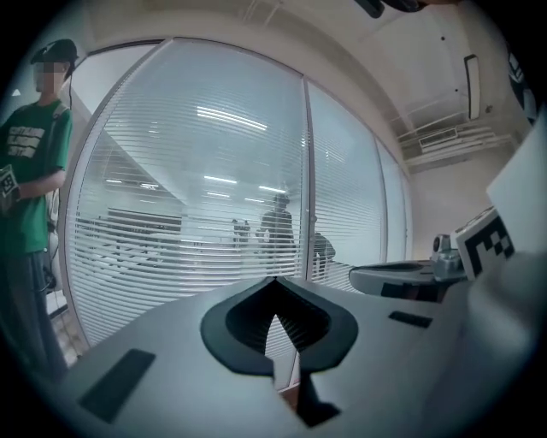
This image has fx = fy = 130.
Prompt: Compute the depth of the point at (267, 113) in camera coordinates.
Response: 51.1 centimetres.

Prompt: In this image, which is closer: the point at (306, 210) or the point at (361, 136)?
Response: The point at (306, 210).

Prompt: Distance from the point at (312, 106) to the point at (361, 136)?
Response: 61.6 centimetres.

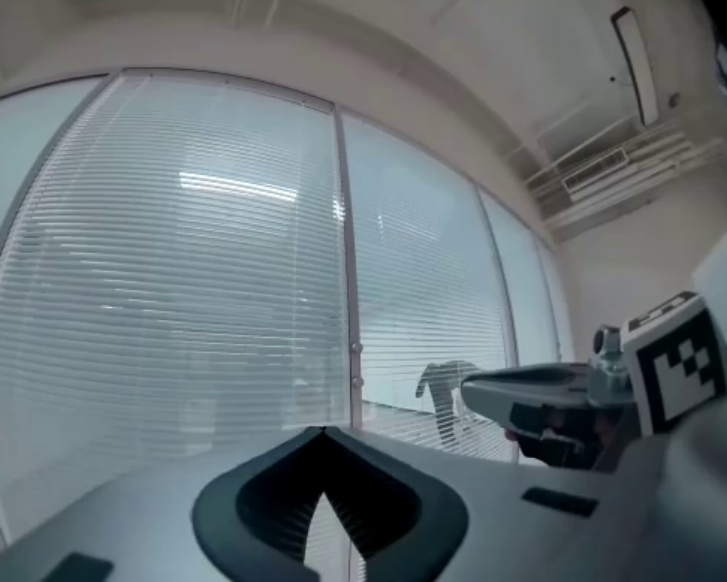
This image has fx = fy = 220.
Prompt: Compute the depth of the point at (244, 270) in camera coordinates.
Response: 53.1 centimetres.

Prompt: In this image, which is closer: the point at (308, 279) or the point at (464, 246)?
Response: The point at (308, 279).

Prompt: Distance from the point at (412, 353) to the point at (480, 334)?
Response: 46.7 centimetres.

